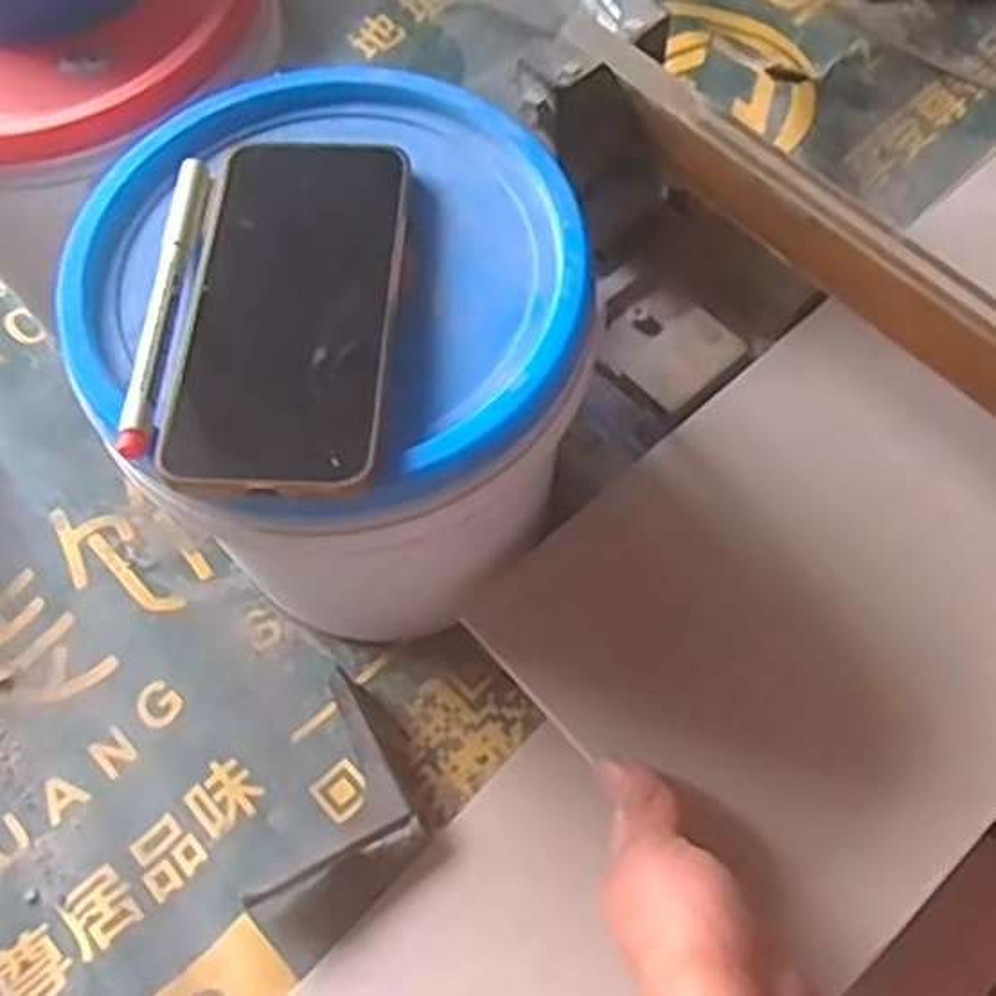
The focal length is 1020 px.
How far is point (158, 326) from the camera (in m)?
0.381
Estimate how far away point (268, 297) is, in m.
0.377
